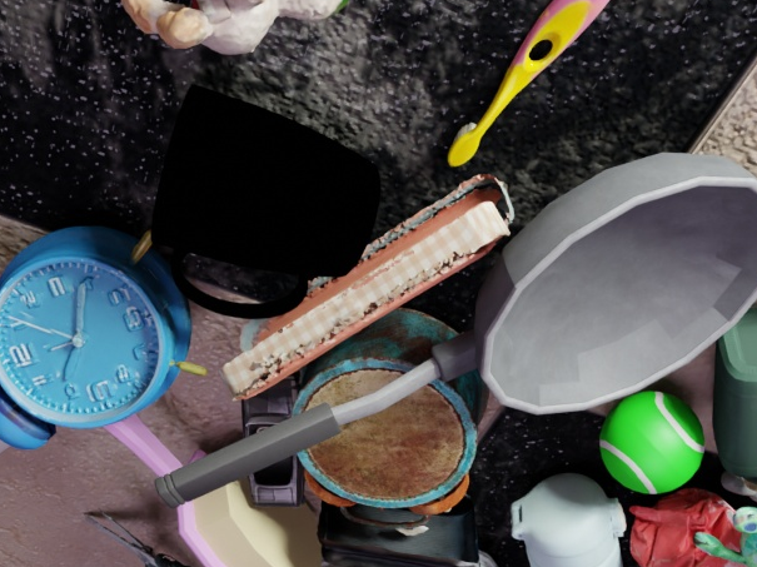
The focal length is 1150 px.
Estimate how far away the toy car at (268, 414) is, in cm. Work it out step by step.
Opposite edges: (283, 380), (290, 506)
Real size ≈ 8.4 cm
Size in the image = √((290 − 283)² + (506 − 380)²) = 126 px
Distance from the camera = focal length × real size ÷ size in the image = 1150 × 8.4 ÷ 126 = 76.7 cm
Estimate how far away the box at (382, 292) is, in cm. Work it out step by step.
Opposite edges: (226, 383), (510, 198)
Real size ≈ 18.7 cm
Size in the image = √((510 − 226)² + (383 − 198)²) = 339 px
Distance from the camera = focal length × real size ÷ size in the image = 1150 × 18.7 ÷ 339 = 63.4 cm
